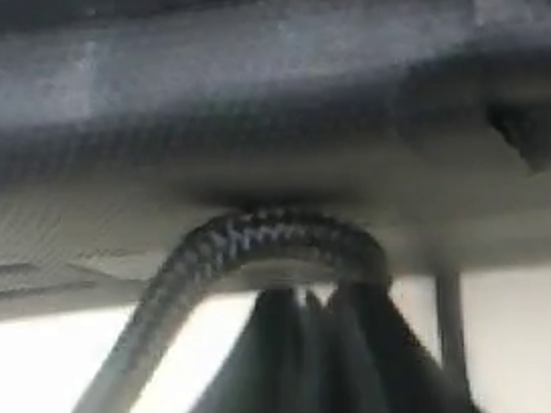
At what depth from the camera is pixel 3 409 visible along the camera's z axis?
298 millimetres

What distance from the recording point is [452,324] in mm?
286

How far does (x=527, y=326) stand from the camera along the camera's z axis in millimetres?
285

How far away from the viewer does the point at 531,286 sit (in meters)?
0.29
